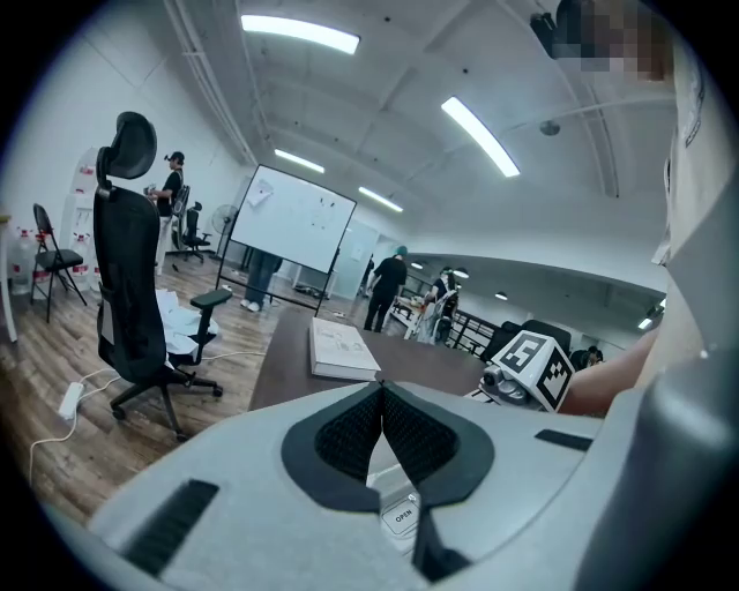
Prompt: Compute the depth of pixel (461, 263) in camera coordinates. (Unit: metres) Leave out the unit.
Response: 5.23

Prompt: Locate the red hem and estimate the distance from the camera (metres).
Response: Not in frame.

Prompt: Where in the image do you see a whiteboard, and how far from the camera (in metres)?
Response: (295, 219), 1.69 m

